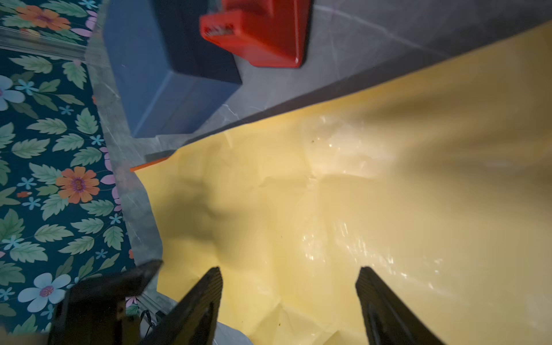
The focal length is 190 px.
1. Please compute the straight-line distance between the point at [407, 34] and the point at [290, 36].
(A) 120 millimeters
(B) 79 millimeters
(B)
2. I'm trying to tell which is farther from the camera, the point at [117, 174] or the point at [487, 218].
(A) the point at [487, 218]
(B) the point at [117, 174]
(B)
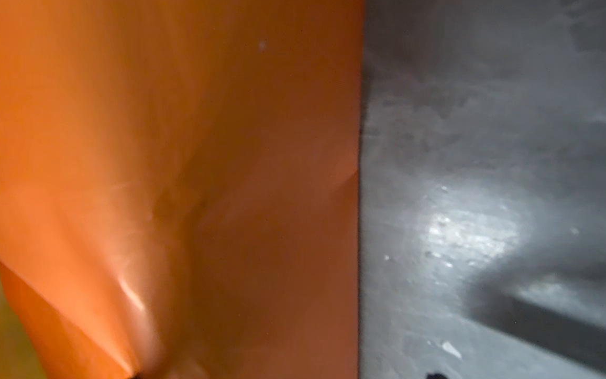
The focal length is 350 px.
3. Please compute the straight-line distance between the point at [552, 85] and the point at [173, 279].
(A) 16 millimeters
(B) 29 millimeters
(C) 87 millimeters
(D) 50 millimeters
(C)
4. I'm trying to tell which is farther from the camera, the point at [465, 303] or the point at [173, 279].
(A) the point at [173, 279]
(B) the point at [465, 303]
(B)
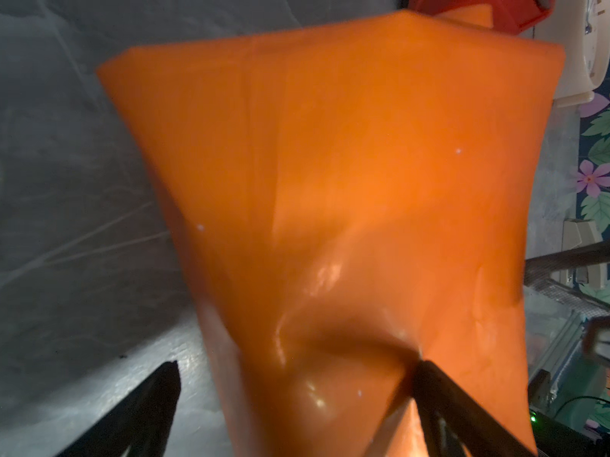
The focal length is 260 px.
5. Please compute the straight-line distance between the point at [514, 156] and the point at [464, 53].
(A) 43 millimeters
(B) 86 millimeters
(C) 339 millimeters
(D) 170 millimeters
(A)
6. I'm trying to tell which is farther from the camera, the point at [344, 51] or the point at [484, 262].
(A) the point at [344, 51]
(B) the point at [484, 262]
(B)
